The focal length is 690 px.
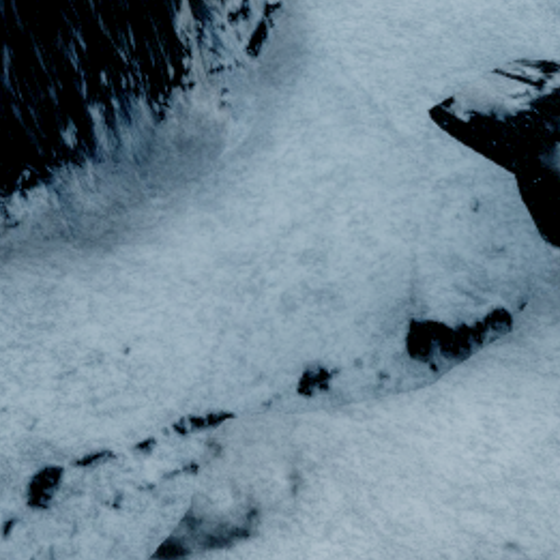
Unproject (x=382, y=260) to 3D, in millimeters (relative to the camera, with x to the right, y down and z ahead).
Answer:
(643, -147, 4447)

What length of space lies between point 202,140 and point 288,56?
3.44 feet

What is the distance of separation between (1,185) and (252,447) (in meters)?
2.15

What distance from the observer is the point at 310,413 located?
3.91 metres

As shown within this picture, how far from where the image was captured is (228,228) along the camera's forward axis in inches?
178

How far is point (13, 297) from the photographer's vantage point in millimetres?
3859

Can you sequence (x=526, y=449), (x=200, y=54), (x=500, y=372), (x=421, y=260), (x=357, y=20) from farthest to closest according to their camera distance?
1. (x=357, y=20)
2. (x=200, y=54)
3. (x=421, y=260)
4. (x=500, y=372)
5. (x=526, y=449)

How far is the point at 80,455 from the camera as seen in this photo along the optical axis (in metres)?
3.49

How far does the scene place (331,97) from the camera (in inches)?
199

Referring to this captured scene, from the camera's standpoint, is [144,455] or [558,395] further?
[558,395]

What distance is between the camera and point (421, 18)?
5.80 metres

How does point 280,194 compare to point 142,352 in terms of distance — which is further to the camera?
point 280,194

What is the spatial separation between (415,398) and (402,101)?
2304 millimetres

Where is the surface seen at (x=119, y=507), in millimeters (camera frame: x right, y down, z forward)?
(-786, 1070, 3422)

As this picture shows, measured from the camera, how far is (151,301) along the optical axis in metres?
4.15

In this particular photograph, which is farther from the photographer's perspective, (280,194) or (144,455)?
(280,194)

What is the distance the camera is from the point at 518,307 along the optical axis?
441 cm

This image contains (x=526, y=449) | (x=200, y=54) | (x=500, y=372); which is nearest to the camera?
(x=526, y=449)

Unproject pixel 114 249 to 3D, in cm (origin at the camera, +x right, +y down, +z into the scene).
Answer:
(-106, -21, 430)

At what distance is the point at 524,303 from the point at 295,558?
2138mm

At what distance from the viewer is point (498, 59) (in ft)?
18.9

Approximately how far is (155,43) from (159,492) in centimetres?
290

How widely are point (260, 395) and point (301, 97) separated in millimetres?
2295
